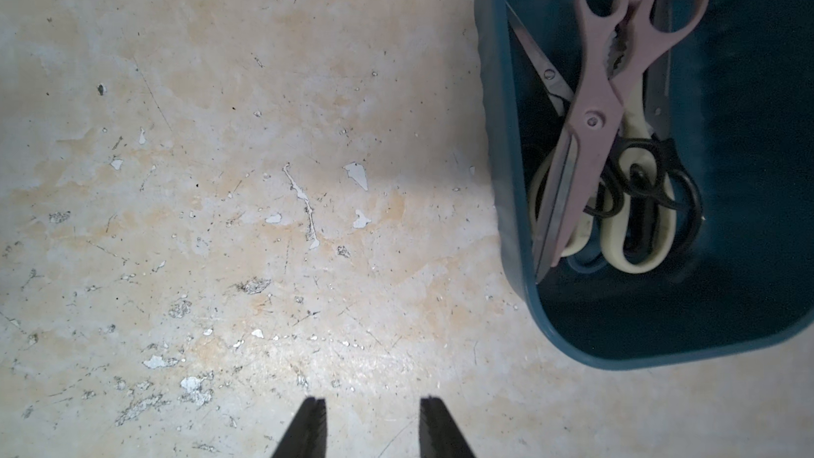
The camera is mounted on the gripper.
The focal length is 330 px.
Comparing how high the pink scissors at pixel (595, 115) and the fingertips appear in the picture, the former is higher.
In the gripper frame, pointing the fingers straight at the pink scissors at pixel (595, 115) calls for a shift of 123 millimetres right and 58 millimetres up.
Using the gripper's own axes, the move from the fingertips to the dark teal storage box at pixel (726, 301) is 209 millimetres right, 35 millimetres down and 94 millimetres forward.
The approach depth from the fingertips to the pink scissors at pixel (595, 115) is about 126 millimetres.
